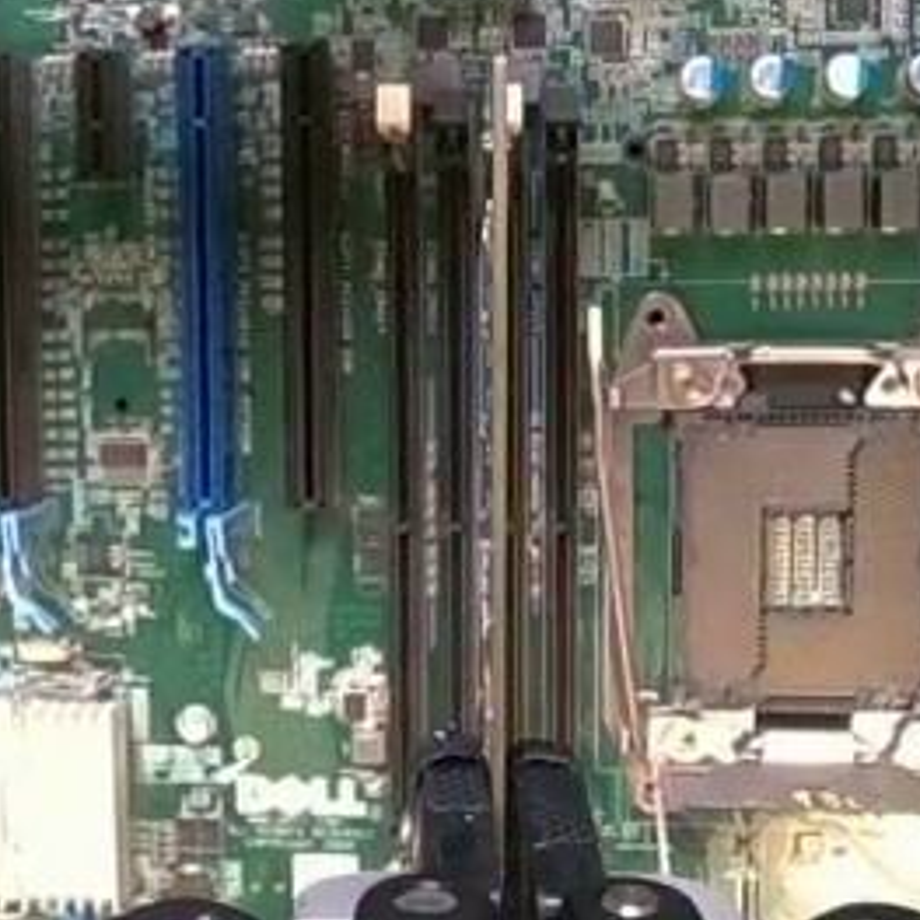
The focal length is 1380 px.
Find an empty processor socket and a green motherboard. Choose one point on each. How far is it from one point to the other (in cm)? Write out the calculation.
Empty processor socket: pixel (799, 561), depth ≈ 26.7 cm
Green motherboard: pixel (99, 404), depth ≈ 28.1 cm
Offset across the image ≈ 14.2 cm
Depth offset = 28.1 − 26.7 = 1.4 cm
Total distance = √(offset across the image² + depth offset²) = √(14.2² + 1.4²) = 14.3 cm
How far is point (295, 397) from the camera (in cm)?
27.2
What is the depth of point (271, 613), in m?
0.280
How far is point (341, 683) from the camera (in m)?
0.280
